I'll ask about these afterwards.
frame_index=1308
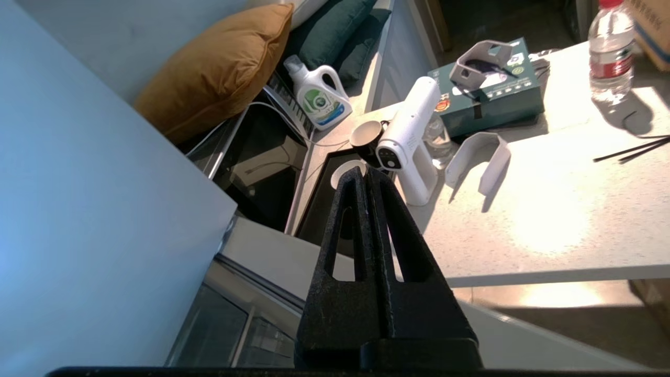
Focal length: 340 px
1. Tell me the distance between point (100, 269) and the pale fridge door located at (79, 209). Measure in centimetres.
About 5.9 centimetres, straight-line.
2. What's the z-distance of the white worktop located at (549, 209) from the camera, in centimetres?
That's 59.7 centimetres.
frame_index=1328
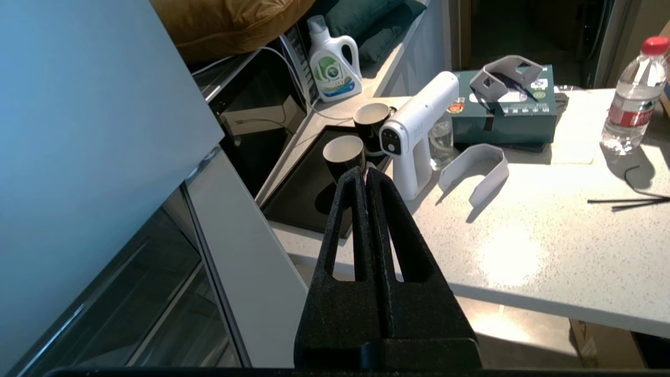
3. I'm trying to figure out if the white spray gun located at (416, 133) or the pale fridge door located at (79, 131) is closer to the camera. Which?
That's the pale fridge door.
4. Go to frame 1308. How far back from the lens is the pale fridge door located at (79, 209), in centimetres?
It's about 30.6 centimetres away.
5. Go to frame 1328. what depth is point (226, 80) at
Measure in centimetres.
I'd say 70.4 centimetres.
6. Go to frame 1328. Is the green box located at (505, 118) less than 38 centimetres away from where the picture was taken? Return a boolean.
False
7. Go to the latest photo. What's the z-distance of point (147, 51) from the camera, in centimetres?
Close to 32.9 centimetres.
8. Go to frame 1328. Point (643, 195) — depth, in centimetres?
It's 58.6 centimetres away.
